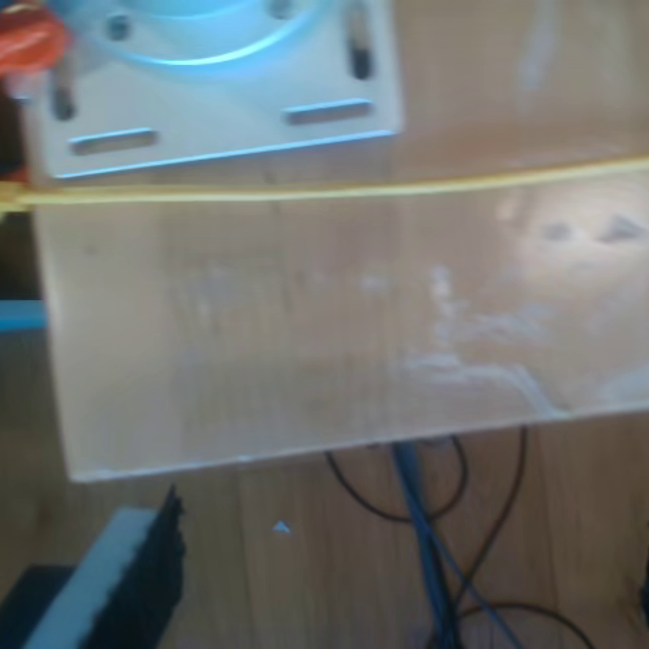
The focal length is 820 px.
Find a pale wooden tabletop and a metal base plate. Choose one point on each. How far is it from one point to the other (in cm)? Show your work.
Pale wooden tabletop: pixel (425, 325), depth: about 29.9 cm
Metal base plate: pixel (219, 114), depth: about 29.0 cm
Offset in the image plane: about 10.3 cm
Depth offset = 29.9 - 29.0 = 0.9 cm
Straight-line distance = sqrt(offset in the image plane^2 + depth offset^2) = sqrt(10.3^2 + 0.9^2) = 10.3 cm
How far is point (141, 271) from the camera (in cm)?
29.5
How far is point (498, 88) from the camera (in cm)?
29.6
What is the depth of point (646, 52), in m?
0.293
